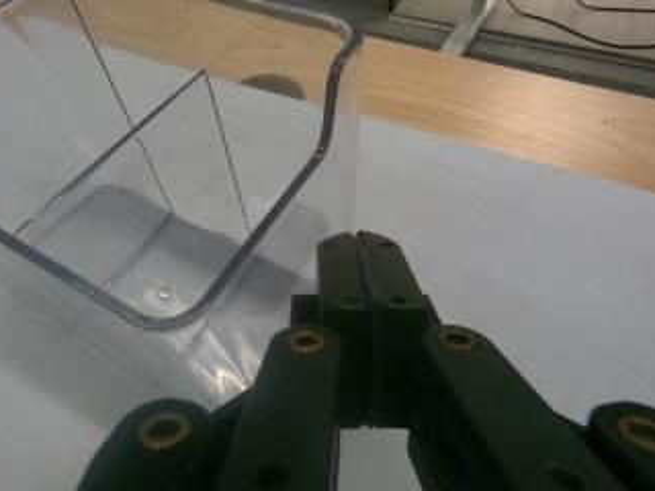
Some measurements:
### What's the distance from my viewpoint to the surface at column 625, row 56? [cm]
Approx. 134.6cm

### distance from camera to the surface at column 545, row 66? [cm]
Approx. 132.9cm

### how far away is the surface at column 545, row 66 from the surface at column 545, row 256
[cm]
Approx. 139.7cm

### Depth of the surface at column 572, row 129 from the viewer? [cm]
Approx. 23.5cm

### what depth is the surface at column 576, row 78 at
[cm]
Approx. 129.3cm

